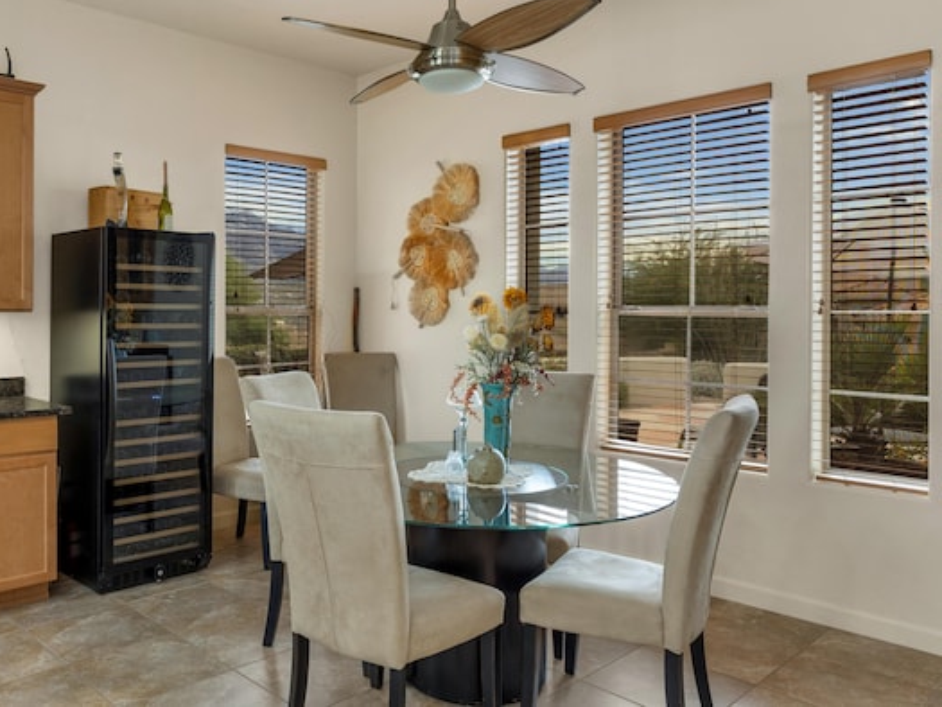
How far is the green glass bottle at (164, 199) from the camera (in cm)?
424.2
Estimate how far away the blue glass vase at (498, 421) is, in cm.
308.6
